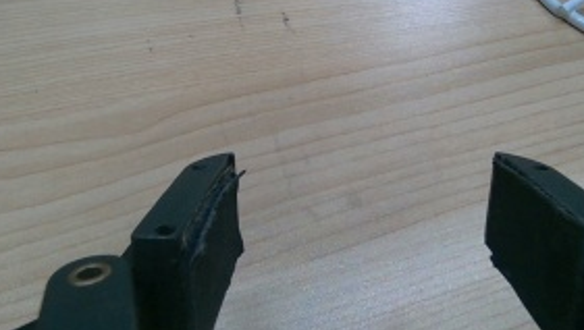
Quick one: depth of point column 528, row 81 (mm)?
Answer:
192
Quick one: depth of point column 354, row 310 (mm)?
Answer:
137
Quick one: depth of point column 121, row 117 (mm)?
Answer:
177
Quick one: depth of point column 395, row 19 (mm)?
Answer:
213
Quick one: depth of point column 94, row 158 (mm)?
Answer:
167
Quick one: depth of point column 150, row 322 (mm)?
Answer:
72
